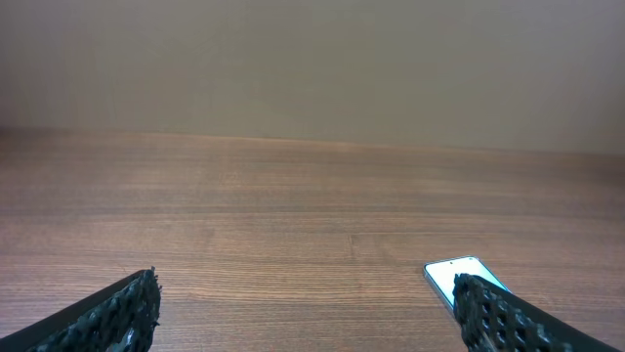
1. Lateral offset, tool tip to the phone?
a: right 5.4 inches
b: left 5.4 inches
a
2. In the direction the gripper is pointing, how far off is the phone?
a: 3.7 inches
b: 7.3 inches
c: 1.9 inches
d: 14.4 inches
b
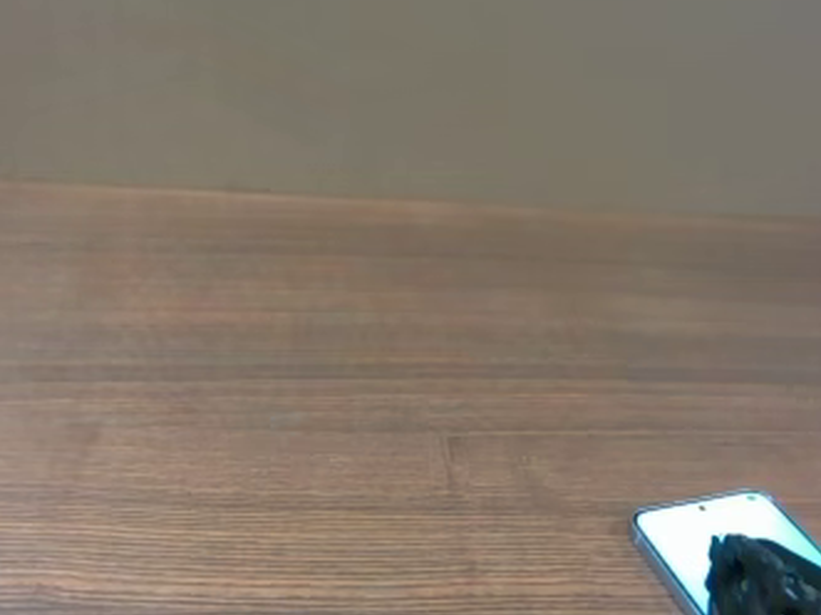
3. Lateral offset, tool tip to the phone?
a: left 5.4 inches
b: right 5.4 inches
b
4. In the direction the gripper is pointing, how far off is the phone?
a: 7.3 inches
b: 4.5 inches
a
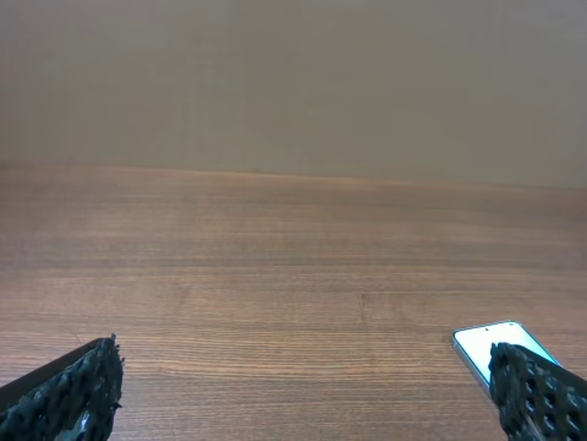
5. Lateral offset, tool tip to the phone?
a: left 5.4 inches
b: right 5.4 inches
b
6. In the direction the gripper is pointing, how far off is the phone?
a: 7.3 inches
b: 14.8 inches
a
